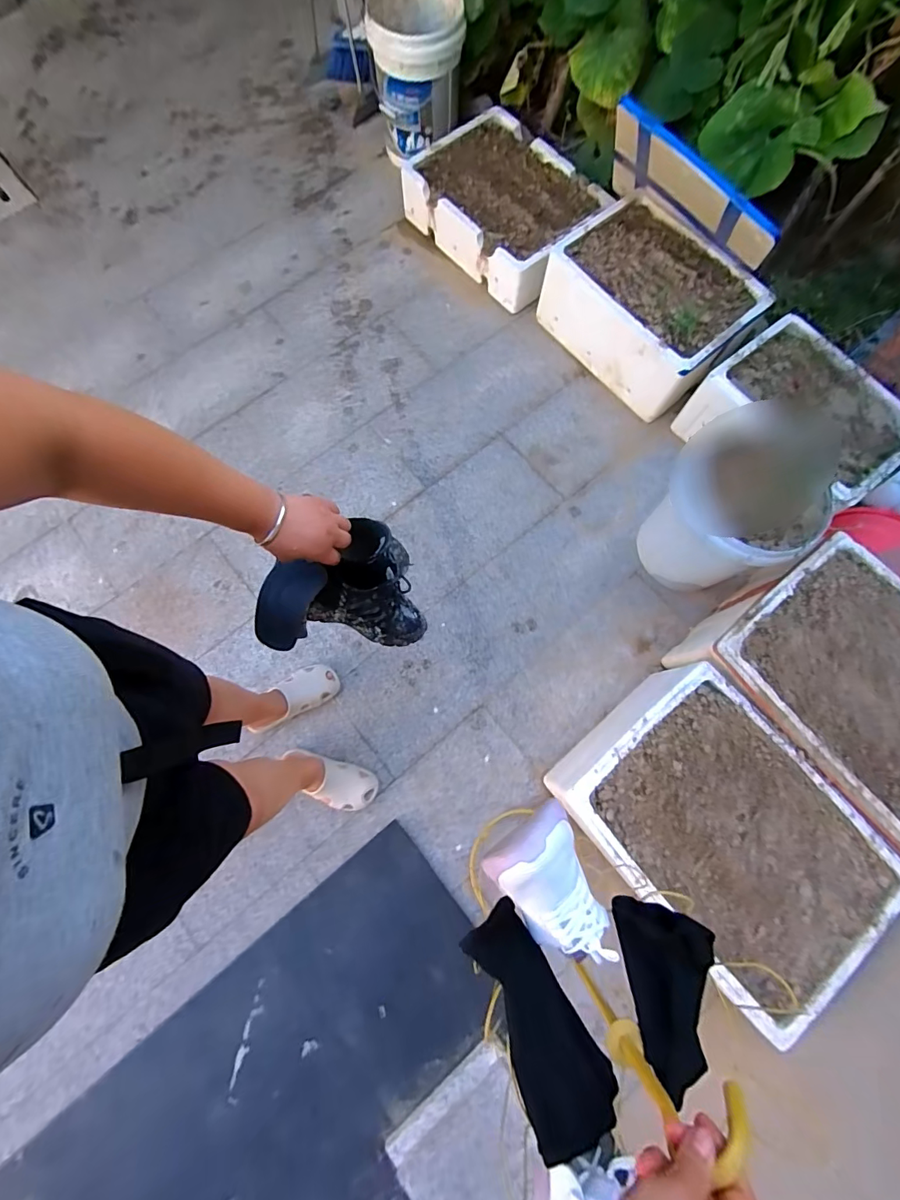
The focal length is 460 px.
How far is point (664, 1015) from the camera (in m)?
0.446
